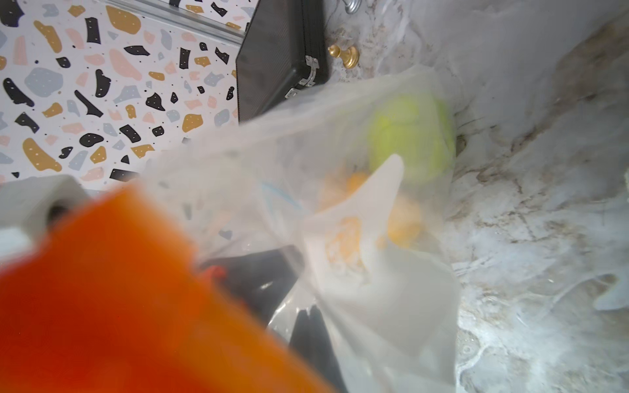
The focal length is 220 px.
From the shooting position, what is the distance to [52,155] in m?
0.492

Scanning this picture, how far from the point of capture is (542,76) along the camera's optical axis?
14.7 centimetres

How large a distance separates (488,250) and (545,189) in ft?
0.178

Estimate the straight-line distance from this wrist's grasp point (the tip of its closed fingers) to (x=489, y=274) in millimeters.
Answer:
161

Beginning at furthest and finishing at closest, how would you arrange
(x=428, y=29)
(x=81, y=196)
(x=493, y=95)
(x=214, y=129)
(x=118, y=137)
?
1. (x=214, y=129)
2. (x=118, y=137)
3. (x=428, y=29)
4. (x=493, y=95)
5. (x=81, y=196)

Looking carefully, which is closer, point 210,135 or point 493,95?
point 493,95

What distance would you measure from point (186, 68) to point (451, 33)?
659 mm

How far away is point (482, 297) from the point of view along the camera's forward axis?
0.585ft

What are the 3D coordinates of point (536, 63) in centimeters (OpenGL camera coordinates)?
(15.4, 8.4, -15.0)

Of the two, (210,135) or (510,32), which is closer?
(510,32)

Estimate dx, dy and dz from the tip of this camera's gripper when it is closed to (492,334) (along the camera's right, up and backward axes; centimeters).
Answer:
(14.3, -5.2, -7.7)

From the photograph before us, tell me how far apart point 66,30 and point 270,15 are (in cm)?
49.5

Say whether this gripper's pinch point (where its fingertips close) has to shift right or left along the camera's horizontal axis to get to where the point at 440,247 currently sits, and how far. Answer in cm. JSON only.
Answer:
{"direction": "right", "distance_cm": 12.1}

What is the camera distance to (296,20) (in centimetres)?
31.0

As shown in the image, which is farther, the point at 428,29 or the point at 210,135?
the point at 210,135

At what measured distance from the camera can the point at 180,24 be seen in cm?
58.8

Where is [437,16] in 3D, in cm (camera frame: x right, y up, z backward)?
(11.8, 15.4, -20.4)

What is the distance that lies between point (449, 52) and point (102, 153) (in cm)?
71.5

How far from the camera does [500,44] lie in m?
0.165

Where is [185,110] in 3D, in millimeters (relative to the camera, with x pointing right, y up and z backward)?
(-349, 221, -618)

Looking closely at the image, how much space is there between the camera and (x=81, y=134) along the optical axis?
513 mm

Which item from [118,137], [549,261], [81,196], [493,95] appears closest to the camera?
[81,196]

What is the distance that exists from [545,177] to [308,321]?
7.05 inches

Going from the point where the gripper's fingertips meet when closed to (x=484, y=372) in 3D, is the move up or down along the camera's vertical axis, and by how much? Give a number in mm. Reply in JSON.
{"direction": "down", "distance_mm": 83}

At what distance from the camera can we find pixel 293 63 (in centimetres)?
30.9

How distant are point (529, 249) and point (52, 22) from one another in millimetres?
874

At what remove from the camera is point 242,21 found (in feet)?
2.024
